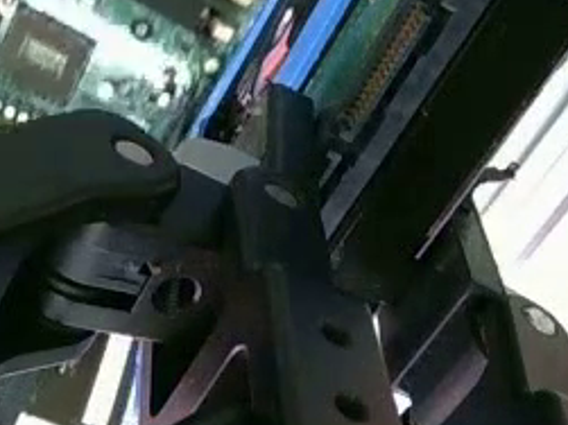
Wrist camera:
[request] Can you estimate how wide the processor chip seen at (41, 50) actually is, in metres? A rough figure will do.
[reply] About 0.04 m.
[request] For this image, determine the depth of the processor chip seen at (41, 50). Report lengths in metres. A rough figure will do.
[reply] Looks like 0.45 m.
